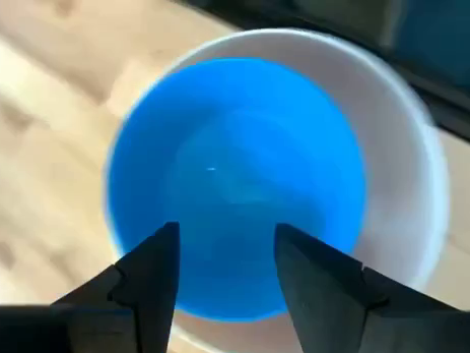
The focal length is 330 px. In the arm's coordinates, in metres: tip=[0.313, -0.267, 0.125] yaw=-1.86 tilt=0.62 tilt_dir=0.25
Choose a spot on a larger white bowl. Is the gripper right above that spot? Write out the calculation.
Larger white bowl: at (404, 173)
Going straight down, the gripper lands at: (260, 244)
Error right in the picture ≈ 0.067 m
Error up in the picture ≈ 0.031 m
Picture right, in the arm's axes = (cos(yaw), sin(yaw)) = (cos(-1.86), sin(-1.86)) = (-0.285, -0.958)
Picture up, in the arm's axes = (-sin(yaw), cos(yaw)) = (0.958, -0.285)
Move = error right × picture right + error up × picture up = 0.067 × (-0.285, -0.958) + 0.031 × (0.958, -0.285) = (0.011, -0.073) m
Target = tip + move = (0.313, -0.267) + (0.011, -0.073) = (0.324, -0.340) m
Length of the move = √(0.011² + (-0.073)²) = 0.074 m
Lined up (within 0.02 m)? 0.074 ≥ 0.02, so no
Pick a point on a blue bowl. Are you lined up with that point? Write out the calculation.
Blue bowl: at (237, 173)
Going straight down, the gripper lands at: (260, 244)
Error right in the picture ≈ -0.012 m
Error up in the picture ≈ 0.038 m
Picture right, in the arm's axes = (cos(yaw), sin(yaw)) = (cos(-1.86), sin(-1.86)) = (-0.285, -0.958)
Picture up, in the arm's axes = (-sin(yaw), cos(yaw)) = (0.958, -0.285)
Move = error right × picture right + error up × picture up = -0.012 × (-0.285, -0.958) + 0.038 × (0.958, -0.285) = (0.040, 0.001) m
Target = tip + move = (0.313, -0.267) + (0.040, 0.001) = (0.353, -0.266) m
Length of the move = √(0.040² + 0.001²) = 0.040 m
Lined up (within 0.02 m)? 0.040 ≥ 0.02, so no
